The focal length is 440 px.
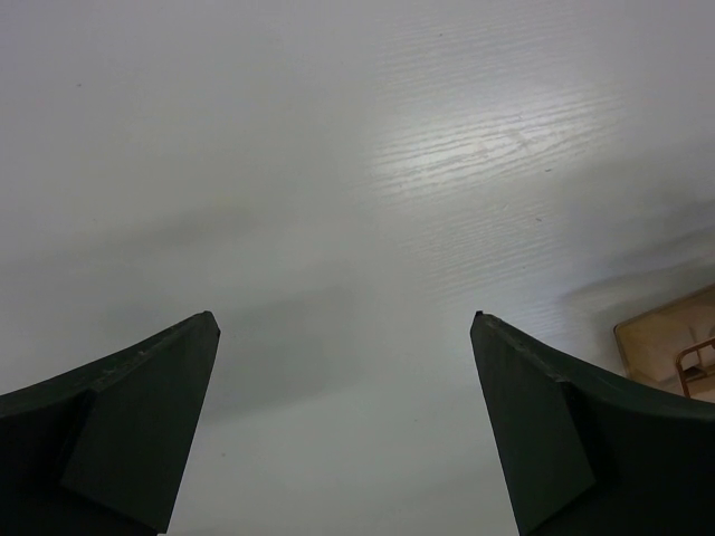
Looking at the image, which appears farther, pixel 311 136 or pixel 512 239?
pixel 512 239

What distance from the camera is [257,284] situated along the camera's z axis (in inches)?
11.26

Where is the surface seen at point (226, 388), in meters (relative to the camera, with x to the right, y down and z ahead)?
(-0.092, 0.081, 0.296)

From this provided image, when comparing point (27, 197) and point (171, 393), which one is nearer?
point (171, 393)

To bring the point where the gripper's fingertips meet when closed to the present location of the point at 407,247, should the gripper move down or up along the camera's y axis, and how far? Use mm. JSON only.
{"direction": "up", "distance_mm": 33}

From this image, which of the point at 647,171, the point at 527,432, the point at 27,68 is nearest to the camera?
the point at 527,432

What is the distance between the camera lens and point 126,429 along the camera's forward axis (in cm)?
9.2

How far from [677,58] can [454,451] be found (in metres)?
0.306

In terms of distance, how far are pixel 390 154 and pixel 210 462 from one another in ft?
0.799

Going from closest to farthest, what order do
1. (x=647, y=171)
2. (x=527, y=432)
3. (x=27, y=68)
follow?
(x=527, y=432) → (x=27, y=68) → (x=647, y=171)

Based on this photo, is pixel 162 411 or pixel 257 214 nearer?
pixel 162 411

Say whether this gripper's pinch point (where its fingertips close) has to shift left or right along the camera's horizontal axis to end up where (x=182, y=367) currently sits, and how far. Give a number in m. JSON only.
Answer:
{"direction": "left", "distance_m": 0.042}

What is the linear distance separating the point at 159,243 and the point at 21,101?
0.113m

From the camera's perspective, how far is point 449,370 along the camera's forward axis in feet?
1.004

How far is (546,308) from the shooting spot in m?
0.305

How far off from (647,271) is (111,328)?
0.368m

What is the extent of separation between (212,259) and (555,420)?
0.787 feet

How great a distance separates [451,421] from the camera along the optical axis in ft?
1.025

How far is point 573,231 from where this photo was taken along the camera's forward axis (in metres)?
0.297

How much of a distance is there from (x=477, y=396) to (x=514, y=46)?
23.6 cm

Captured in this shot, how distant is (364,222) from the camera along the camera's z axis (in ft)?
0.936

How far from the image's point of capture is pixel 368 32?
0.267 metres

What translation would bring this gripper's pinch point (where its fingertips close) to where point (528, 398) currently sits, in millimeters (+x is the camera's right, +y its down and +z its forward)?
(45, 11, -50)

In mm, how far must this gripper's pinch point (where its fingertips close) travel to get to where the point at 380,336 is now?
153

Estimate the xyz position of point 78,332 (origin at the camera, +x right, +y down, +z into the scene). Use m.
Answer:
(-0.184, 0.041, 0.282)

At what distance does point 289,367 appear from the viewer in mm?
297

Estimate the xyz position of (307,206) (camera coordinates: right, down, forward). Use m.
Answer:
(-0.035, -0.040, 0.281)
